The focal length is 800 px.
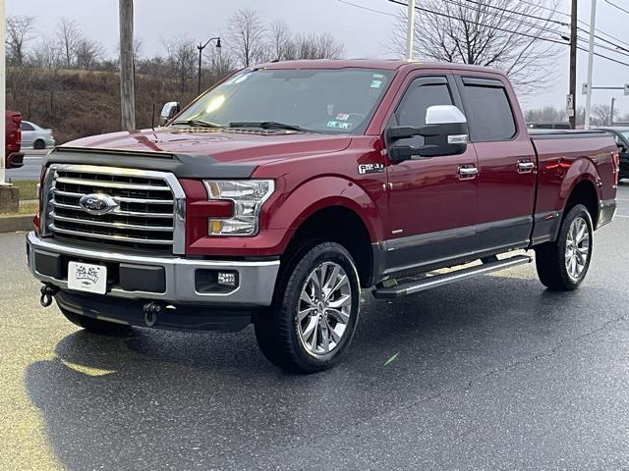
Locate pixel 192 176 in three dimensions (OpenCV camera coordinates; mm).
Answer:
(-660, -321, 4328)

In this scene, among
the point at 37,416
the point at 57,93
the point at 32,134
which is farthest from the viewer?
the point at 57,93

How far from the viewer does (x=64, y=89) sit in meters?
70.2

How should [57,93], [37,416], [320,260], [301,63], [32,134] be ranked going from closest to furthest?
[37,416] → [320,260] → [301,63] → [32,134] → [57,93]

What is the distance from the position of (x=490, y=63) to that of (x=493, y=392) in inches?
1302

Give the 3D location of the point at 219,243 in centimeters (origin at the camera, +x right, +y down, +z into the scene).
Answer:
(-51, 5, 433)

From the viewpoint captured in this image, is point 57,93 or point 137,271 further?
point 57,93

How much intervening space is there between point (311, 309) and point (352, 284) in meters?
0.38

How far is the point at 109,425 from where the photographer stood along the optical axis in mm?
3939

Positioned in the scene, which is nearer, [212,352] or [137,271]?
[137,271]

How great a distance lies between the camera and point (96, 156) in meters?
4.65

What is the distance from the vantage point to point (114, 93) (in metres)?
72.9

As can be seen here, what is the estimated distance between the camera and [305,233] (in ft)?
15.9

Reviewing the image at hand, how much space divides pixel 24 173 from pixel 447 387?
21.1m

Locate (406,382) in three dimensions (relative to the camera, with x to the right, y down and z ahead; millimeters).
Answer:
(548, 876, 4781)

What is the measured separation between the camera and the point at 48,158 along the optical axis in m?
4.96

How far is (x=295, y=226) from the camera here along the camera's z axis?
4535 mm

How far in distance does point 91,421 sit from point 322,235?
71.3 inches

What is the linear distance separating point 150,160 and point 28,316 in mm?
2300

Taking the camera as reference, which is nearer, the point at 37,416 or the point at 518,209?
the point at 37,416

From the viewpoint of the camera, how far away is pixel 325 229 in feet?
16.6

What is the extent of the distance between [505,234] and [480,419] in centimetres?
265

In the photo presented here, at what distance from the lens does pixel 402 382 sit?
15.7ft
